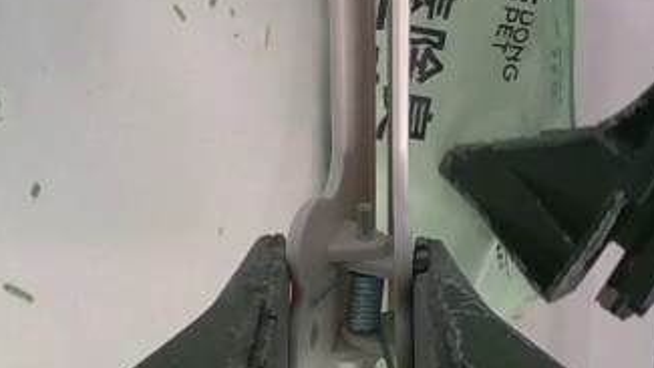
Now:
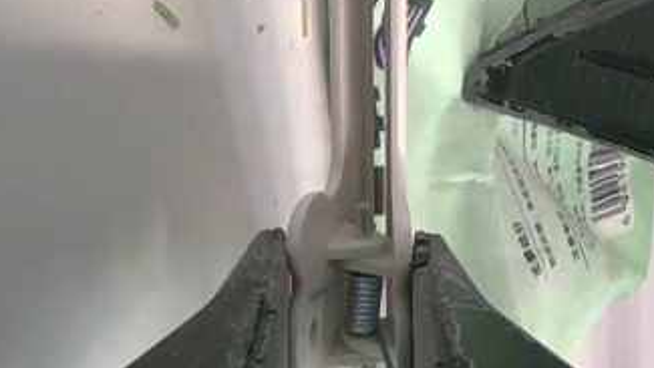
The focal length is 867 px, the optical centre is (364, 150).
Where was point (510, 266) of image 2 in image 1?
hidden
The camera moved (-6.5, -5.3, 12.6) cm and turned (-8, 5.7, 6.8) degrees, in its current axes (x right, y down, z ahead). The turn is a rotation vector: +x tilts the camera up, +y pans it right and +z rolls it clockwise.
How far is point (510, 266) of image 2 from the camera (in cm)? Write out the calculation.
Match in image 1: hidden, so can't triangulate
Estimated depth: about 27.0 cm
